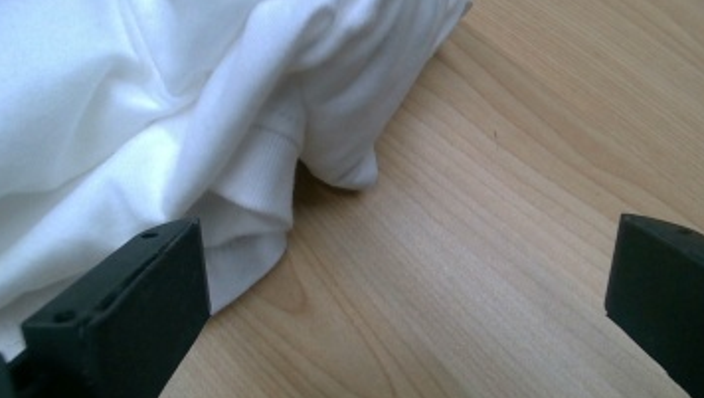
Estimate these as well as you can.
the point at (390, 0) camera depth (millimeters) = 98
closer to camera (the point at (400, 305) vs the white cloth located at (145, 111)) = white cloth located at (145, 111)
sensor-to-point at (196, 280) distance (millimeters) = 82
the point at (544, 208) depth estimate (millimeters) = 160
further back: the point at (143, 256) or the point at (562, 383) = point at (562, 383)
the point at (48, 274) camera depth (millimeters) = 101
